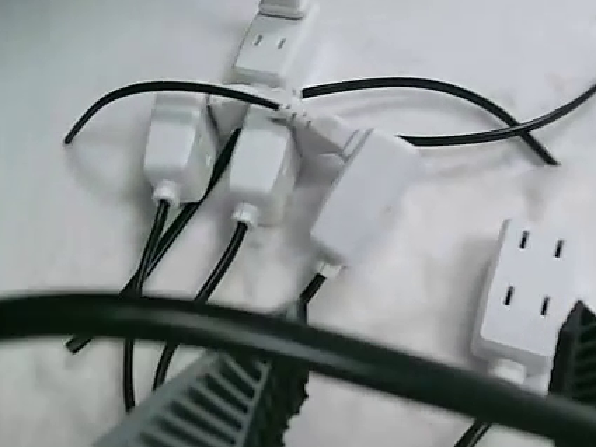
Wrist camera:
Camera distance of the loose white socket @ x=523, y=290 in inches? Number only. 8.1
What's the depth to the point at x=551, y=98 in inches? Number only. 10.5
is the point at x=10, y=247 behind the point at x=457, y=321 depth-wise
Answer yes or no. yes
